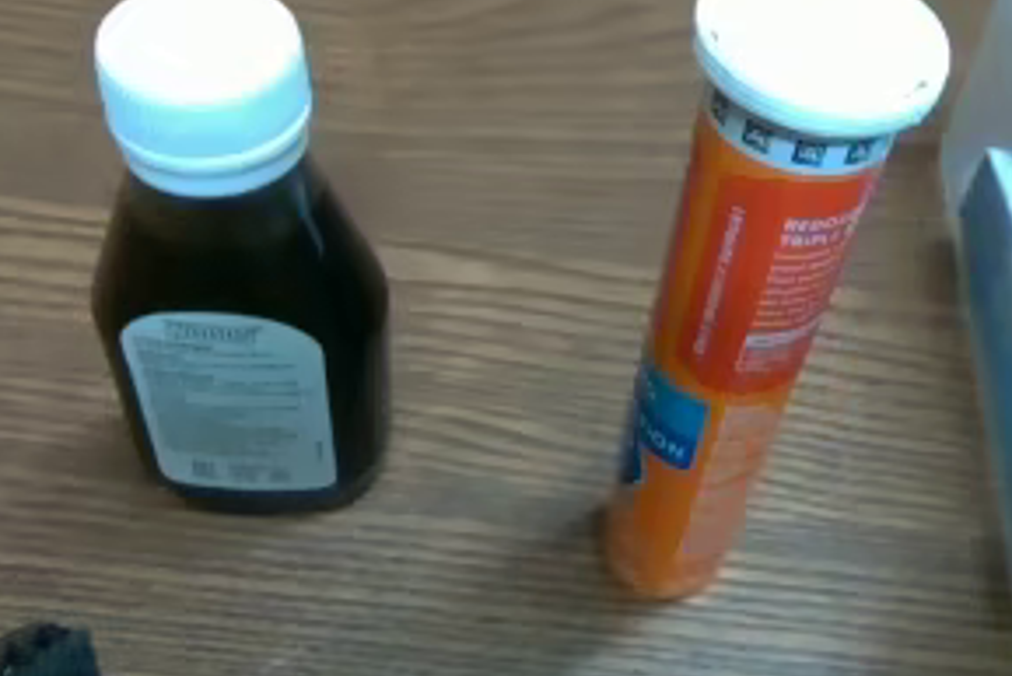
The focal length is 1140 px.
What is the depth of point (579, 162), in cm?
32.4
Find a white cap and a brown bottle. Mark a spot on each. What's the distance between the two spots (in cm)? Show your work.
White cap: pixel (201, 54), depth ≈ 16.5 cm
Brown bottle: pixel (239, 281), depth ≈ 18.6 cm
Difference across the image ≈ 3.3 cm
Depth difference = 18.6 - 16.5 = 2.1 cm
Distance = sqrt(difference across the image^2 + depth difference^2) = sqrt(3.3^2 + 2.1^2) = 3.9 cm
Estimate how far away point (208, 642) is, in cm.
21.9
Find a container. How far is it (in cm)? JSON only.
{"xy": [824, 54], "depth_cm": 14.3}
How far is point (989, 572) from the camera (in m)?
0.253
